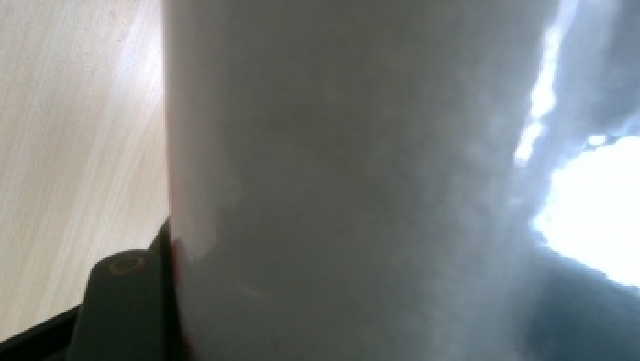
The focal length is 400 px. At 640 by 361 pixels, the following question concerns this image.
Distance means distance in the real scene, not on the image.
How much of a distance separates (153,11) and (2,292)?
6.88 inches

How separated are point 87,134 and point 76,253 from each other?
3.26 inches

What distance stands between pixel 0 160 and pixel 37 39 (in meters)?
0.054

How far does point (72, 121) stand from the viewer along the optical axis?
0.646 ft

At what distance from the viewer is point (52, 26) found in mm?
162

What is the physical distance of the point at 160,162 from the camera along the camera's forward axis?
31.4 cm

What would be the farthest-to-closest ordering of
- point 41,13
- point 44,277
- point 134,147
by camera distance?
point 134,147, point 44,277, point 41,13

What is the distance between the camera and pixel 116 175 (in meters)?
0.256

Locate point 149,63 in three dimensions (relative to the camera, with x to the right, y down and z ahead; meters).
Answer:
(-0.111, -0.076, 0.248)

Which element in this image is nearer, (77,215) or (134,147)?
(77,215)

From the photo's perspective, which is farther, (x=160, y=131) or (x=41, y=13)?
(x=160, y=131)

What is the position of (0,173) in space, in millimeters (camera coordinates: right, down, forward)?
(-139, -3, 164)

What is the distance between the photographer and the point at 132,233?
1.019ft

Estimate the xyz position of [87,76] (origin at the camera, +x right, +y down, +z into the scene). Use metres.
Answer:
(-0.120, -0.054, 0.195)

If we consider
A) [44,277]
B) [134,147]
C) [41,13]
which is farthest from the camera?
[134,147]

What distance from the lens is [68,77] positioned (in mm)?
183

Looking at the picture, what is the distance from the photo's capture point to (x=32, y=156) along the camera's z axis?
179 millimetres

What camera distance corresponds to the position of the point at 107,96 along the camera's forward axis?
0.715 ft

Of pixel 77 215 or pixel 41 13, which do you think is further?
pixel 77 215

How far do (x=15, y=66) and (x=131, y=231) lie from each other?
180 millimetres

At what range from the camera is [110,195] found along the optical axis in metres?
0.258

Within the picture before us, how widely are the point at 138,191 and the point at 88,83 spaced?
0.375ft
